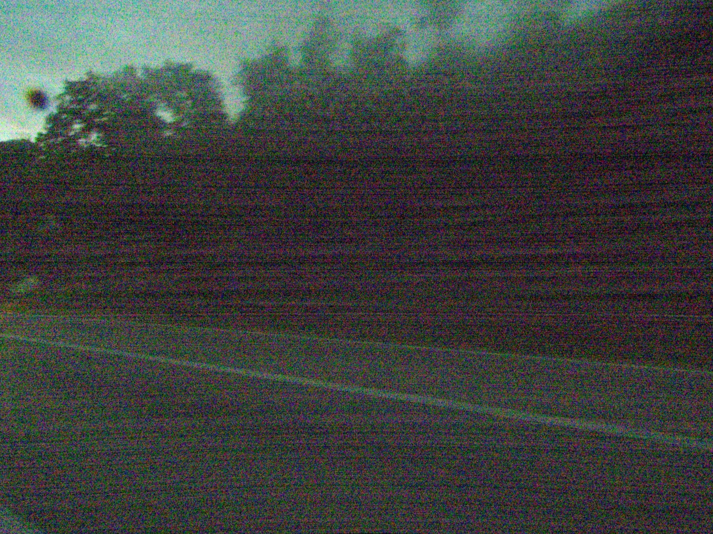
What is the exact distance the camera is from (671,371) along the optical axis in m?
6.90

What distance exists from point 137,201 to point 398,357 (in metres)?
22.2

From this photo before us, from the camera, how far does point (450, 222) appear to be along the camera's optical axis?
1459 cm

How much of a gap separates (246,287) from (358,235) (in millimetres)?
6084

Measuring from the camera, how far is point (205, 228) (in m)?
21.9

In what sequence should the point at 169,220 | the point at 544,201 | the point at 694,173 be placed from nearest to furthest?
the point at 694,173
the point at 544,201
the point at 169,220

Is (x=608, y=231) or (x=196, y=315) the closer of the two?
(x=608, y=231)

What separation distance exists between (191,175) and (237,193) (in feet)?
16.0

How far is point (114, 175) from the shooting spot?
2847 cm

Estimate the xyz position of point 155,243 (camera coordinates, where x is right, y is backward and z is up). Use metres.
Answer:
(-10.84, -23.93, 1.21)

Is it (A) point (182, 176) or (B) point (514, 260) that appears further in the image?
(A) point (182, 176)

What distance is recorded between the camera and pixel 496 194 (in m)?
13.9

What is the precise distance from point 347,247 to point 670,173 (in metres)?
10.3

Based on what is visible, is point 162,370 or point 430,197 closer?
point 162,370

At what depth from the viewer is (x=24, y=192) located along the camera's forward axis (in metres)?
33.9

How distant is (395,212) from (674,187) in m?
8.26

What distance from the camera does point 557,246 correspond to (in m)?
12.6

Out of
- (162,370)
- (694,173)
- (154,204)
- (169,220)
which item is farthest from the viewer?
(154,204)

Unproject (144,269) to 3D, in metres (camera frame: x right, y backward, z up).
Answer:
(-11.49, -24.13, -0.13)

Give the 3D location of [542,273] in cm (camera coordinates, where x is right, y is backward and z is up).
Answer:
(547, -1273, -17)

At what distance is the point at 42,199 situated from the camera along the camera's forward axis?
33.5m

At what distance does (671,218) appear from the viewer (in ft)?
36.7

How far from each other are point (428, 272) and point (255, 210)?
9209mm
